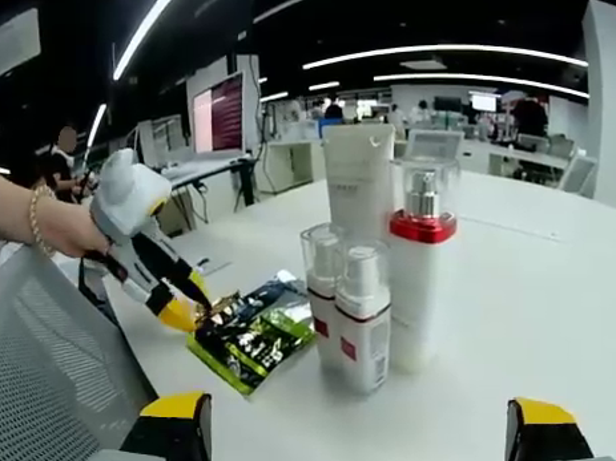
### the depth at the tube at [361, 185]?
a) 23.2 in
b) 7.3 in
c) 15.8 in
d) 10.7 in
b

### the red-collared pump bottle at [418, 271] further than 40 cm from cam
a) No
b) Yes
a

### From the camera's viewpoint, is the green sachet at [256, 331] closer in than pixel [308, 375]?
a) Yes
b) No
b

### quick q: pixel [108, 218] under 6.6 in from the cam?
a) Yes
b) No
b

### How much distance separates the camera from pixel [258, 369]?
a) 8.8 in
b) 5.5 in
a

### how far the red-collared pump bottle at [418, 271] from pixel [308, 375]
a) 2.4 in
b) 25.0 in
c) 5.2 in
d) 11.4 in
c

